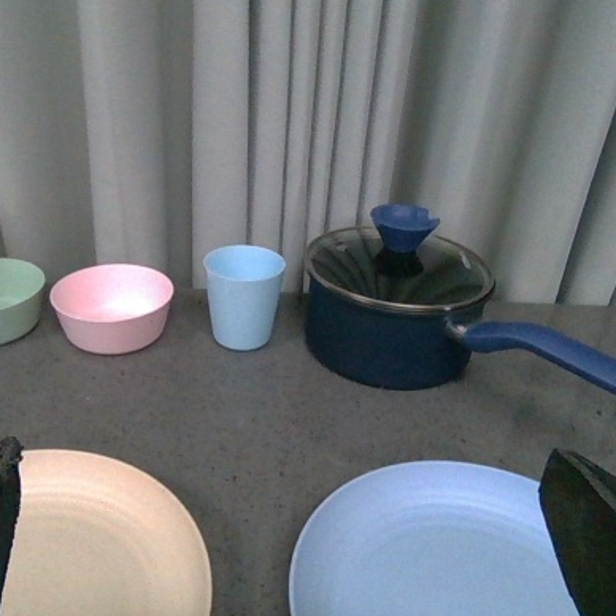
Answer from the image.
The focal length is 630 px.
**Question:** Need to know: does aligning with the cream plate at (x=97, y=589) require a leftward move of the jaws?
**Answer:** Yes

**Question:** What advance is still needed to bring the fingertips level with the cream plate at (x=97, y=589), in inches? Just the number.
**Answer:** 6.4

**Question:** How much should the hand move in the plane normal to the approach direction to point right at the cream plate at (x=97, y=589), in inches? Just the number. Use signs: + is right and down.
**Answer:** [-3.2, 9.6]

